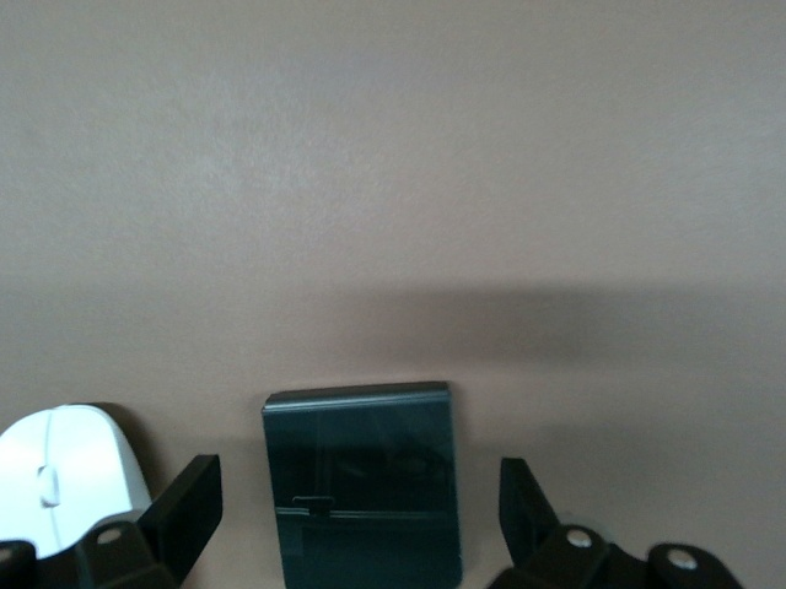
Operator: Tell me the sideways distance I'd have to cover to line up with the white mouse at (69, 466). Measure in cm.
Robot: Looks like 11.4 cm to the left.
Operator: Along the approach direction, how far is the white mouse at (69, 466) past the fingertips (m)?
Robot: 0.016 m from the fingertips.
